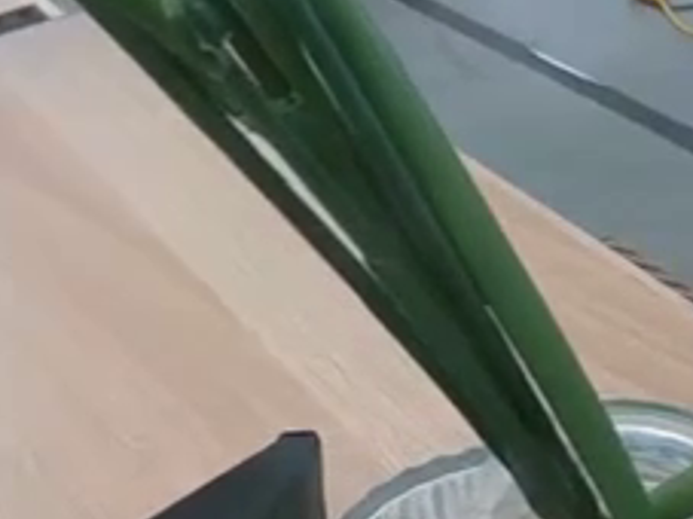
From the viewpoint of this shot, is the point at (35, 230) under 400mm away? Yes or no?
Yes.
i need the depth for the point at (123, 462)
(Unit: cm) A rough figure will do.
21cm.
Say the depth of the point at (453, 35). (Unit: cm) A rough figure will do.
260cm.
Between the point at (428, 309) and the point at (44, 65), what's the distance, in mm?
314mm.
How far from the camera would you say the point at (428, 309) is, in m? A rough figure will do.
0.08m.
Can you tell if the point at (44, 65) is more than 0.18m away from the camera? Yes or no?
Yes.
